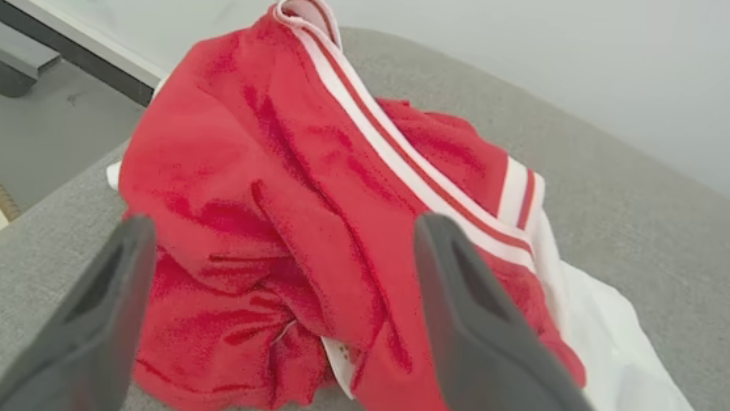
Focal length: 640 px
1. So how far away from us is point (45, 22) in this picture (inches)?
It's roughly 30.3 inches from the lens.
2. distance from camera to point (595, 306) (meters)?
Point (595, 306) sits about 0.292 meters away.
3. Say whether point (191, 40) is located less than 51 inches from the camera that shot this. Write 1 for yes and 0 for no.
1
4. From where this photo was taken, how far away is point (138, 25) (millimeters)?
About 722 millimeters from the camera.
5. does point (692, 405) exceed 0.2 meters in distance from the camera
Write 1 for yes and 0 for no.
1
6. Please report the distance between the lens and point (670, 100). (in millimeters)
Somewhere near 549 millimeters.
